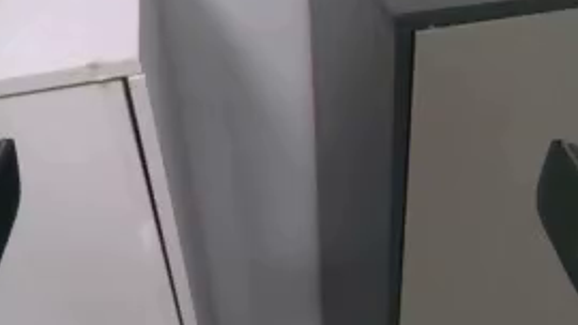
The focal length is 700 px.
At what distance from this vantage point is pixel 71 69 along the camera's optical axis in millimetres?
440

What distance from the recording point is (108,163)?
481 millimetres

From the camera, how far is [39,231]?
1.685ft

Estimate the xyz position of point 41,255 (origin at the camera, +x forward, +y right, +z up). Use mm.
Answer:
(532, -194, -72)

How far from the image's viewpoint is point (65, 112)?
1.492ft

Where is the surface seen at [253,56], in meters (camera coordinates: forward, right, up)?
(0.800, -0.042, 0.120)

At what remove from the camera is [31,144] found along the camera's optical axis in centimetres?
46.2

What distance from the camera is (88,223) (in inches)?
20.29

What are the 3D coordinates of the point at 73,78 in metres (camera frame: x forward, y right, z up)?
(0.443, -0.139, 0.055)

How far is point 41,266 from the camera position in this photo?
53.9 cm

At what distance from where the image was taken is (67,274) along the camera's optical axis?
548mm

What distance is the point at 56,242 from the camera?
0.523 meters
